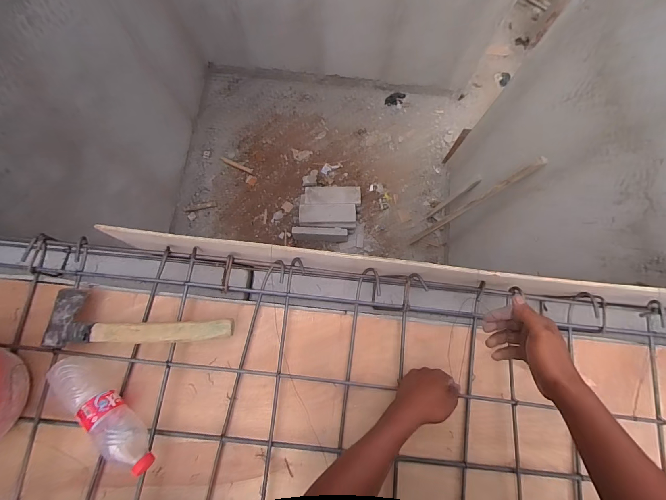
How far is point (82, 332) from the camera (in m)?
0.55
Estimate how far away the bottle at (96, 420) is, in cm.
54.0
